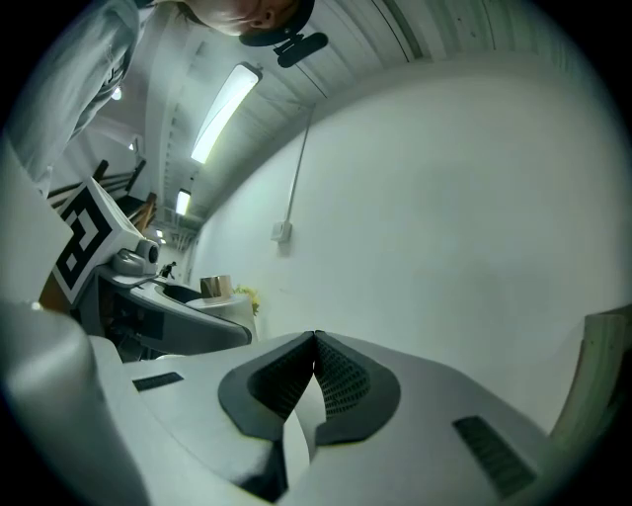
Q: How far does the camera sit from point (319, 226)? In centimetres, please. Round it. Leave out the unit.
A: 56
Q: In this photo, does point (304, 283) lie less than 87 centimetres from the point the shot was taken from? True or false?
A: True.
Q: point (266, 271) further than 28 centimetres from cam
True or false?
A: True.
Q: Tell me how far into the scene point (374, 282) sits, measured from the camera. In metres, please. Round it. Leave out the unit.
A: 0.38
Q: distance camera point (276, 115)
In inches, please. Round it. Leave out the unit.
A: 44
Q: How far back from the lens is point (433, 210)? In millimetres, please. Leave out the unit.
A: 326
